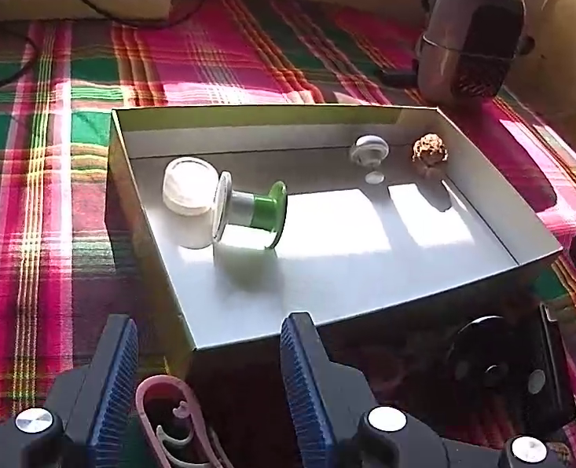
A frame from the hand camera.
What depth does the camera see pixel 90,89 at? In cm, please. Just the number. 30.1
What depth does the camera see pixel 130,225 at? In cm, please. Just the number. 21.5
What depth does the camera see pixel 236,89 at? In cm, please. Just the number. 35.1
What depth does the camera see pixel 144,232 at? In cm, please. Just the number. 19.2
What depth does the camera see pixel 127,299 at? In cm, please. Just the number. 20.1
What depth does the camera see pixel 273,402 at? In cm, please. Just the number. 18.8
